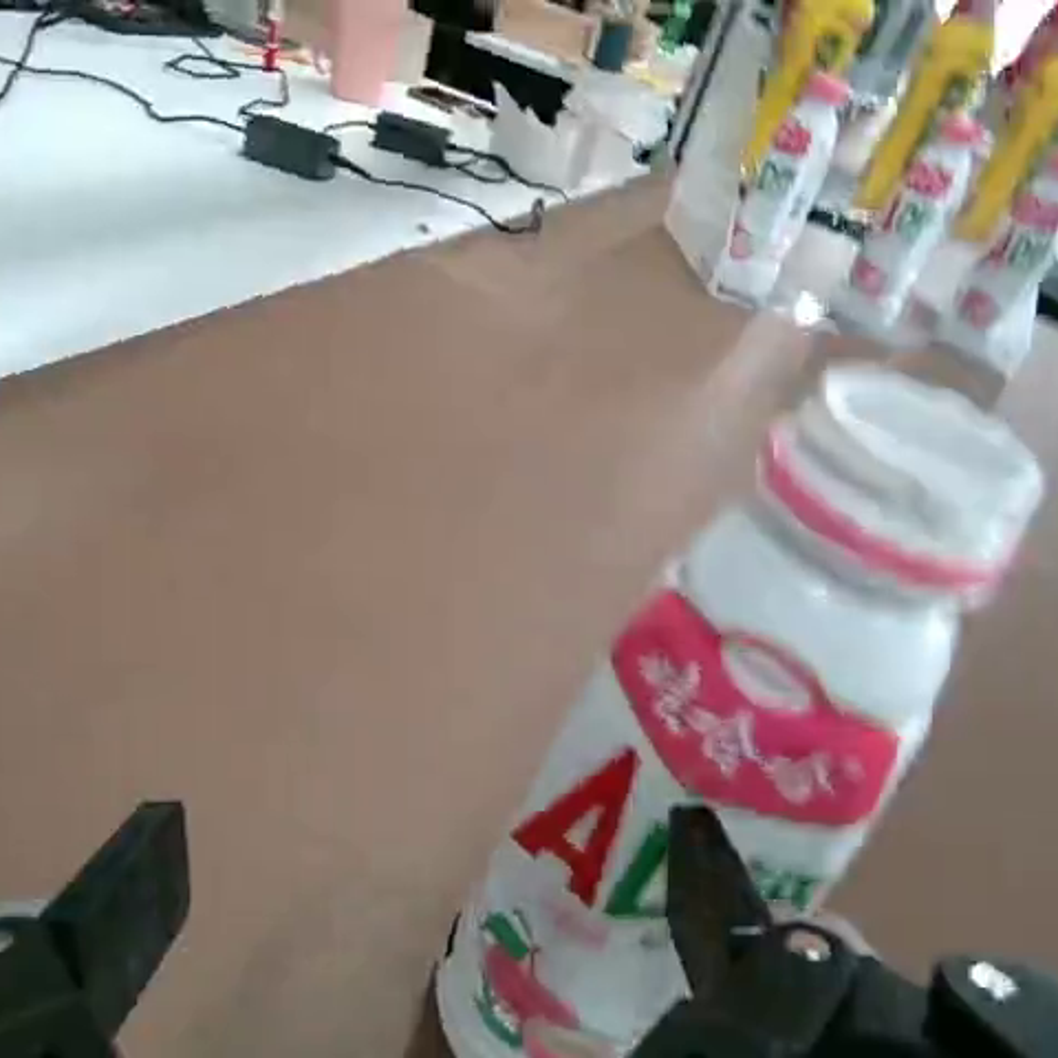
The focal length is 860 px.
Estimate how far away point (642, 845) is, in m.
0.16
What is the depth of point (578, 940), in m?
0.18
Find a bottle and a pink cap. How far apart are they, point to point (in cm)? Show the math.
Bottle: at (770, 684), depth: about 14.2 cm
Pink cap: at (823, 87), depth: about 74.4 cm
Difference across the image: about 49.3 cm
Depth difference = 74.4 - 14.2 = 60.2 cm
Straight-line distance = sqrt(difference across the image^2 + depth difference^2) = sqrt(49.3^2 + 60.2^2) = 77.8 cm
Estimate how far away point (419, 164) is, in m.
0.95
